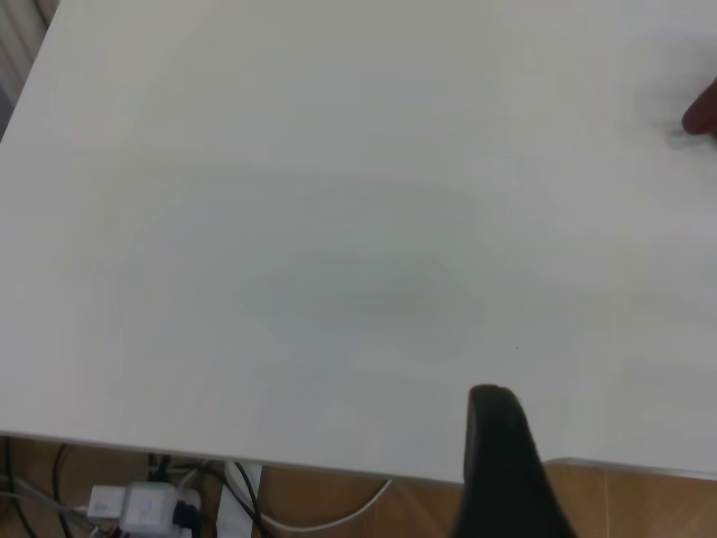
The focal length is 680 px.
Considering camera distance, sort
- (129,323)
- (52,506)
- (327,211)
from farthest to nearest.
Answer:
(52,506), (327,211), (129,323)

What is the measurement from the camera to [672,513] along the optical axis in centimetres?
125.0

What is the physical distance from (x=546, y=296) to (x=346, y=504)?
0.861 meters

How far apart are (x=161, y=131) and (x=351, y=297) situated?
0.216m

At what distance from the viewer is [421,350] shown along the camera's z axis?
1.626ft

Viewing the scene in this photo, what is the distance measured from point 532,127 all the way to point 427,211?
0.126 meters

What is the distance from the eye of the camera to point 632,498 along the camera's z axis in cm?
126.1

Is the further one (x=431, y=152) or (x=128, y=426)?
(x=431, y=152)

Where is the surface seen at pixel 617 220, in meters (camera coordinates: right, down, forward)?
(0.200, -0.046, 0.549)

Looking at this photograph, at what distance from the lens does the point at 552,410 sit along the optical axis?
480mm

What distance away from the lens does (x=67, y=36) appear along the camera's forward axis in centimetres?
61.1

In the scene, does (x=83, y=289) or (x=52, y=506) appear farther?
(x=52, y=506)

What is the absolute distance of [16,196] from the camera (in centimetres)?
53.8

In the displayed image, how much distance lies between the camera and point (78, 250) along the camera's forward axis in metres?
0.520

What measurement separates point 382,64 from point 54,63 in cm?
28.4

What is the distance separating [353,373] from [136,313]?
16.4 centimetres

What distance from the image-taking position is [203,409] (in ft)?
1.544

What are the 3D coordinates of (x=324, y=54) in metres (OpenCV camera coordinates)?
(-0.037, -0.199, 0.614)

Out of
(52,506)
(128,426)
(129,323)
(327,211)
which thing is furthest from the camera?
(52,506)

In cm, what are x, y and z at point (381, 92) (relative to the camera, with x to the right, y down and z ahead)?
(1.3, -16.1, 59.7)

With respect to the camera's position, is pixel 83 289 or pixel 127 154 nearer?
pixel 83 289

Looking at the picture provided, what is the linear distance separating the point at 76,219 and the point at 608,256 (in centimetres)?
41.1

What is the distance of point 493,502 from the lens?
0.086 m
